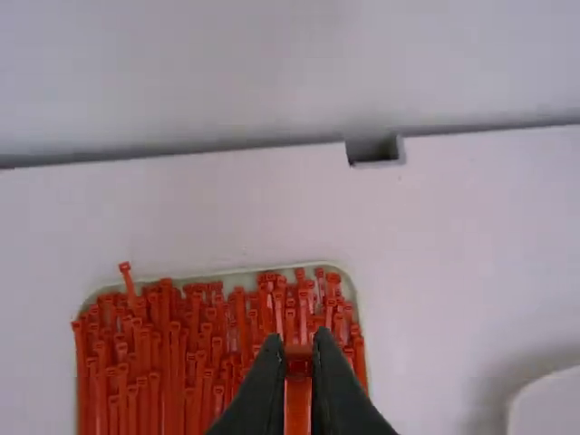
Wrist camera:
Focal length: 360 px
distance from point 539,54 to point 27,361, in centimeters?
around 54.1 centimeters
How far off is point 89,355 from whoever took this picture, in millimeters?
around 318 millimeters
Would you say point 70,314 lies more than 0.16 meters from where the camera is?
yes
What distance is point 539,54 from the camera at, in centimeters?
around 31.4 centimeters
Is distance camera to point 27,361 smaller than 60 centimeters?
yes
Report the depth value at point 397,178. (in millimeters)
around 389 millimeters
